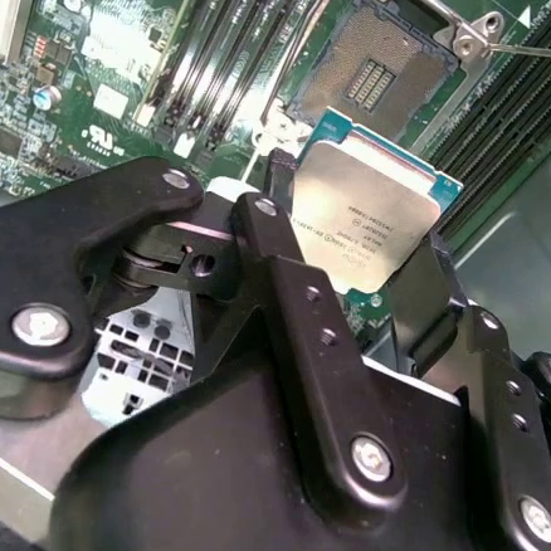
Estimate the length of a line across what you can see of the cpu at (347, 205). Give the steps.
Real size ≈ 4.3 cm
Edge pixels: (293, 173), (415, 246)
Size in the image = √((415 - 293)² + (246 - 173)²) = 142 px
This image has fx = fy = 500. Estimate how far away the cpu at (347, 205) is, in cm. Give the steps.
Depth = focal length · real size / size in the image = 500 · 4.3 / 142 = 15.1 cm
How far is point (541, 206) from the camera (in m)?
0.227
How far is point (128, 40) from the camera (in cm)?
20.8
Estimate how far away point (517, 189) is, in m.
0.245
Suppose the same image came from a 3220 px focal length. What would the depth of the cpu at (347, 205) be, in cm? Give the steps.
Depth = focal length · real size / size in the image = 3220 · 4.3 / 142 = 97.5 cm
